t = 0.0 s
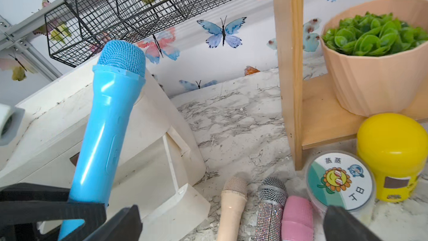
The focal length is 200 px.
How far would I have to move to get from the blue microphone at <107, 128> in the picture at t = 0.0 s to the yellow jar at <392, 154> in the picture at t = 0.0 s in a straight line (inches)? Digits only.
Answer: 12.5
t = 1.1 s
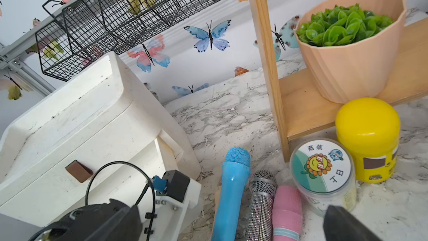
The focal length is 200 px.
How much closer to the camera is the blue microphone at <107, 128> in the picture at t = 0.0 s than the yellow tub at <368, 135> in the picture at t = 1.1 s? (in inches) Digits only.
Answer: 2.6
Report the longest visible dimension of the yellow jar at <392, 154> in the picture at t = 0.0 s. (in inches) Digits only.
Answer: 4.7
